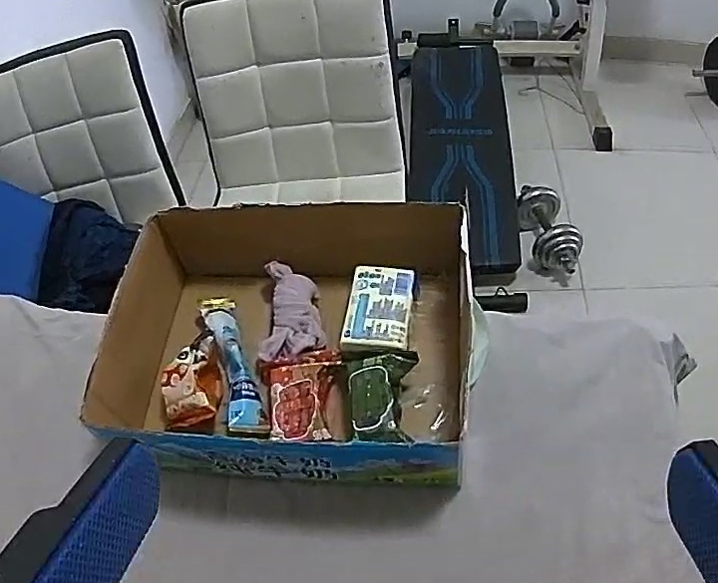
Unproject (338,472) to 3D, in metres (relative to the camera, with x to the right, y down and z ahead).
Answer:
(-0.019, 0.155, 0.511)

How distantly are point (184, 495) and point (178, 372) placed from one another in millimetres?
119

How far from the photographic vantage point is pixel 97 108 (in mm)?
1058

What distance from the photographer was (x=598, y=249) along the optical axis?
1.574 m

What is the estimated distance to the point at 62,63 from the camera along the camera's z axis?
99.3 centimetres

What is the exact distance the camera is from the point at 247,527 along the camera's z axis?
52.5cm

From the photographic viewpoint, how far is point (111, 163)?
1.139 metres

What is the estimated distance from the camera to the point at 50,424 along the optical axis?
608 mm

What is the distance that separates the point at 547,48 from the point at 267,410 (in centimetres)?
186.3

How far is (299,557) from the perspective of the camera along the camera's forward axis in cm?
50.3

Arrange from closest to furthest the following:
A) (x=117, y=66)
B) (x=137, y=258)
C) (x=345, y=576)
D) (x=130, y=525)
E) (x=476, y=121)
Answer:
(x=130, y=525) → (x=345, y=576) → (x=137, y=258) → (x=117, y=66) → (x=476, y=121)

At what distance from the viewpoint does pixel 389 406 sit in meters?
0.525

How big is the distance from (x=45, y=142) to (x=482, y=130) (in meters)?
1.145

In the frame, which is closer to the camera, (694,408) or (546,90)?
(694,408)

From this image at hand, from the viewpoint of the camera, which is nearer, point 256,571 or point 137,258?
point 256,571

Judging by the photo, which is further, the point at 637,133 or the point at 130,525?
the point at 637,133

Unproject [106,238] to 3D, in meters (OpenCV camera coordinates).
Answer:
(-0.494, -0.098, 1.124)

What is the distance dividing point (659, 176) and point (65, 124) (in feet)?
5.388

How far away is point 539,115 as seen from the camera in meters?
1.951

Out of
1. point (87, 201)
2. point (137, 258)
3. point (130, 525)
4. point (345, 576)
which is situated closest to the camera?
point (130, 525)

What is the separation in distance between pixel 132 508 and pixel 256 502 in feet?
1.530

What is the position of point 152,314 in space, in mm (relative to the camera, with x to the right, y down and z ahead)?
(-223, 26, 635)

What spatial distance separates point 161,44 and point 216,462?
1.754 metres
